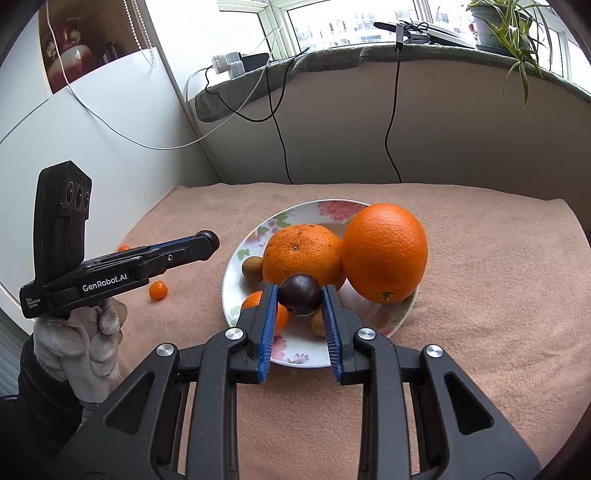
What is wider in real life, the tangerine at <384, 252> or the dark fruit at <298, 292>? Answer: tangerine
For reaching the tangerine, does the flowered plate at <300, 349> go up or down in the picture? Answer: up
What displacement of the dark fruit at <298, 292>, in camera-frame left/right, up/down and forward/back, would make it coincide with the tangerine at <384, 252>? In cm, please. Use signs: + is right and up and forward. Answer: (+5.1, +1.9, +1.4)
